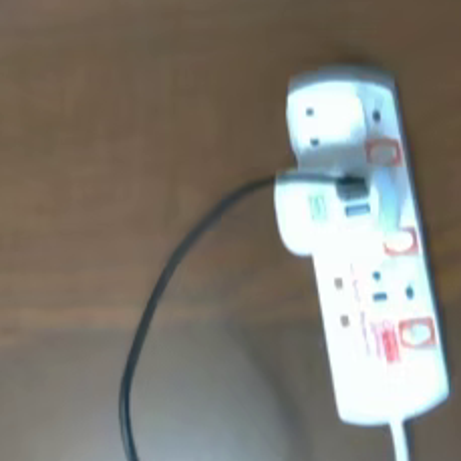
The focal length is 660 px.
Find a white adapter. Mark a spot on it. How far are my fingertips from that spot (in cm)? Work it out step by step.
Where the fingertips would meet: at (181, 411), depth ≈ 9.5 cm
White adapter: at (347, 224), depth ≈ 36.9 cm
Forward = object depth − fingertip depth = 36.9 − 9.5 = 27.4 cm
Right of the fingertips ≈ 9.3 cm
Down from the fingertips ≈ -0.5 cm
Distance = √(forward² + right² + down²) = √(27.4² + 9.3² + (-0.5)²) = 28.9 cm
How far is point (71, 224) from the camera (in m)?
0.467
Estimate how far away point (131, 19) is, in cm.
48.3
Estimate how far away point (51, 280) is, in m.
0.464
